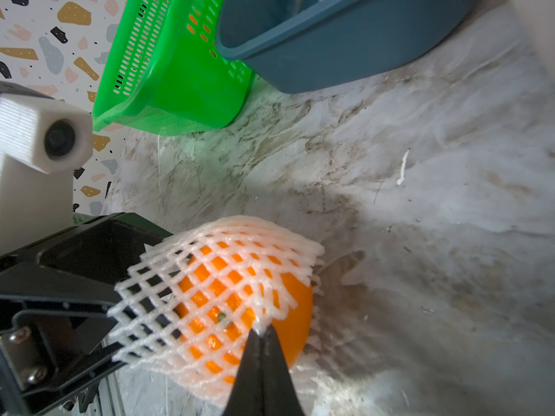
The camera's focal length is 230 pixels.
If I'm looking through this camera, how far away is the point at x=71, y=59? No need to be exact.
493 millimeters

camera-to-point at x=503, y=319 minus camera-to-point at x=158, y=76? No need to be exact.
-61 millimeters

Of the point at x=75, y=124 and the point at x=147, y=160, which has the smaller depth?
The point at x=75, y=124

